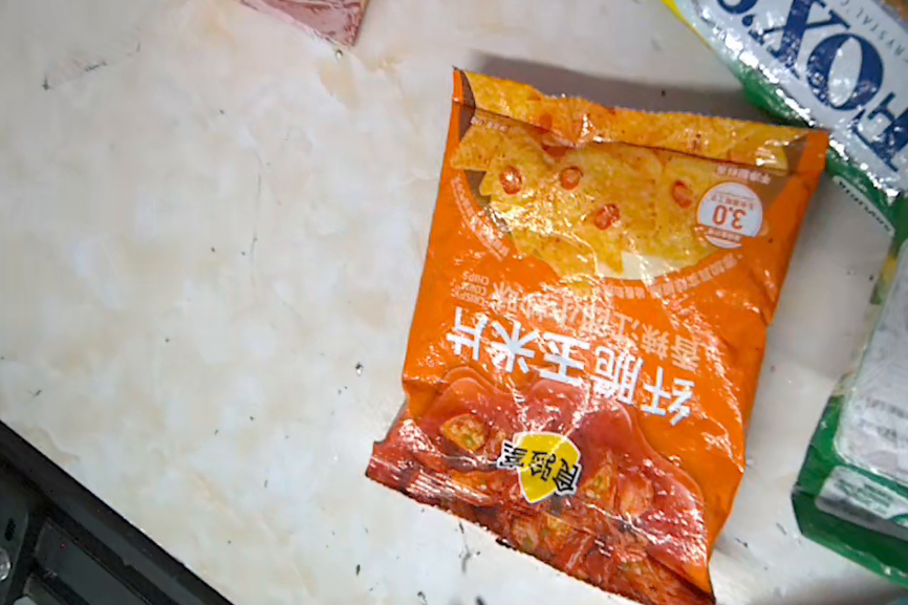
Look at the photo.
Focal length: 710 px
Quick check: is the orange snack packet more than 200 mm wide? True or false?
false
Toward which side of the image, left or right, must the orange snack packet move to be horizontally centred?
left
